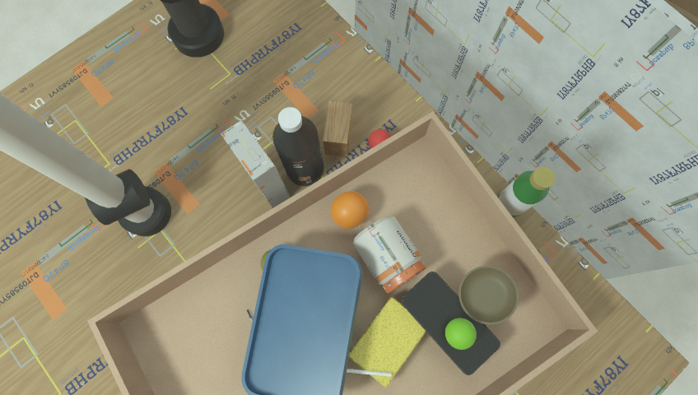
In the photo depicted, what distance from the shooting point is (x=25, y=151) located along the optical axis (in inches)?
19.12

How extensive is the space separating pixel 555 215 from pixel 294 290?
0.974 metres

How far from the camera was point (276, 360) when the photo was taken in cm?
68.2

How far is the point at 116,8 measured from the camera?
170.8cm

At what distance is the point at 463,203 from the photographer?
0.790 metres

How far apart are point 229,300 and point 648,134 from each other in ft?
2.687

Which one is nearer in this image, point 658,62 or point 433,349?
point 433,349

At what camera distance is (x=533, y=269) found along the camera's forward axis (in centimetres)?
72.4

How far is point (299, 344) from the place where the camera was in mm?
677

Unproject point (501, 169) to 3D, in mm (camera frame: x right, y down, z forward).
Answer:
(469, -87, 1459)

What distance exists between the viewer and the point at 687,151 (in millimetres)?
850

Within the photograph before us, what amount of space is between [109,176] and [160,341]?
27.6cm

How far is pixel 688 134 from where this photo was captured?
2.707 feet

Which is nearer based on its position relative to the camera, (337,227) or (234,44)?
(337,227)

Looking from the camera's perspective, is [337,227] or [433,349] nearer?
[433,349]

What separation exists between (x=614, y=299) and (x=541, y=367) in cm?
19.6

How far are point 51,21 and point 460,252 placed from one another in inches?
67.22

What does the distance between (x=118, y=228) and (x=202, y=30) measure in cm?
37.0

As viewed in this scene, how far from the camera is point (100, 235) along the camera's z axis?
0.784m

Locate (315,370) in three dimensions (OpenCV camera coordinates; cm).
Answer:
(-4.6, 24.1, 66.1)

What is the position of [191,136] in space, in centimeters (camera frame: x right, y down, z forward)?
(-27.5, -10.7, 82.9)
